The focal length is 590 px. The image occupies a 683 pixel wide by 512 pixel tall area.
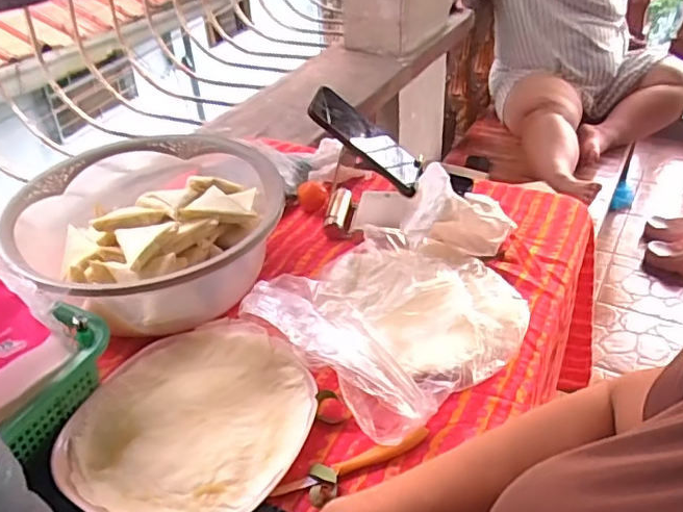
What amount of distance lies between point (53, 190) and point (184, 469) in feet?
1.269

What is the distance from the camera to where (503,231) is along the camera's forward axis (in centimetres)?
70.5

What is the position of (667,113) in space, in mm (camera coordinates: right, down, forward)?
(1067, -463, 1941)

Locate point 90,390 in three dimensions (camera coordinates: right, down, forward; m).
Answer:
(-0.240, 0.129, 0.556)

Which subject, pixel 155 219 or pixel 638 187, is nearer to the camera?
pixel 155 219

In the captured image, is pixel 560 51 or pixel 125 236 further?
pixel 560 51

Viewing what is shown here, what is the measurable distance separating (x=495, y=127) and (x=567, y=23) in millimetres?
388

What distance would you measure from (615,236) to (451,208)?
169.9cm

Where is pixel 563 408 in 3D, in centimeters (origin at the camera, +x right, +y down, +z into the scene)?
(14.9, 10.3, 39.1)

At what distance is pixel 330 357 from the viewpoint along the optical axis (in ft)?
1.703

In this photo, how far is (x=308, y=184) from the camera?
826mm

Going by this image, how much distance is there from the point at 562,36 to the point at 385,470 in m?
1.846

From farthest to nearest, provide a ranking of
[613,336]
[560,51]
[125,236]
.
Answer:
[560,51] > [613,336] > [125,236]

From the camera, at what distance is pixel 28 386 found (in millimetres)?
500

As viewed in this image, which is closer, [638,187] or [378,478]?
[378,478]

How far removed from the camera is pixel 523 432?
0.385 meters

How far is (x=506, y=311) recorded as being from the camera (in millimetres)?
603

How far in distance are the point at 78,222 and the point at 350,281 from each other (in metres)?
0.598

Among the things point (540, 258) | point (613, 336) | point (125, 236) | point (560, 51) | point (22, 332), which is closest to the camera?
point (22, 332)

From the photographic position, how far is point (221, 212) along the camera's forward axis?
25.70 inches

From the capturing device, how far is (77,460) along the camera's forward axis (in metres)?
0.514

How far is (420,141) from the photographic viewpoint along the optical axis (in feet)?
5.954

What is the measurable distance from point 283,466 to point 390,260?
0.278 metres
